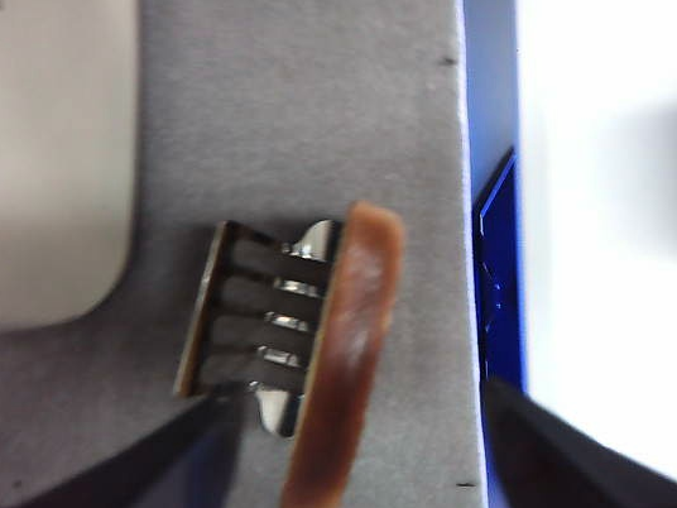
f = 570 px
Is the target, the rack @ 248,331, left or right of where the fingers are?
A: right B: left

B

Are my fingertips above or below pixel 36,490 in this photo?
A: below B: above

B

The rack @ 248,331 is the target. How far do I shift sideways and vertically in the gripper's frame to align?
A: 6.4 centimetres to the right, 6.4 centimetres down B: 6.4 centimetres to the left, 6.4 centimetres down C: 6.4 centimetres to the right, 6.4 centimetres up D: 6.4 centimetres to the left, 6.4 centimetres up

B

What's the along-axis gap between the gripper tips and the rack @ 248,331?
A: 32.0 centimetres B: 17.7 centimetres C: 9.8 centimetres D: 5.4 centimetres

B

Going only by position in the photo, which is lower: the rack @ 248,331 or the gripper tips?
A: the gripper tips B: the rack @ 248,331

A

